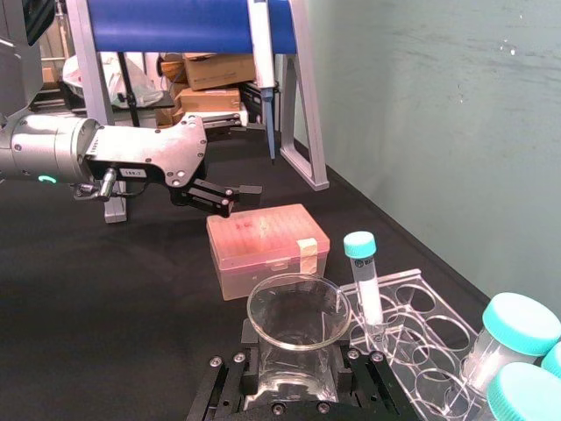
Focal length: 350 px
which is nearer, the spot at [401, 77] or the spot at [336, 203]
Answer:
spot at [336, 203]
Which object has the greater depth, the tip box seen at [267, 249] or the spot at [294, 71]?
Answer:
spot at [294, 71]
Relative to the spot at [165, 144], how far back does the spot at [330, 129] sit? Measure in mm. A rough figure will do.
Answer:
1043
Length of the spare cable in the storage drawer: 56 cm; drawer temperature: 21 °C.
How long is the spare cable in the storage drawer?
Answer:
56 cm
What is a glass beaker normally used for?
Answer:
Holding and mixing liquids
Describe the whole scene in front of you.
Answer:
Your gripper is holding a clear glass beaker above a black work surface. Ahead are a pinkish-red box, a clear rack with a teal-capped tube, and several teal-capped containers on the right. Another robot arm reaches in from the left, and a pipette hangs near a blue panel, with cardboard boxes in the background.
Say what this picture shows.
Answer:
It shows a lab-style workspace where a gripper holds a glass beaker near a reddish box, teal-capped tubes and containers, a hanging pipette and another robot arm.
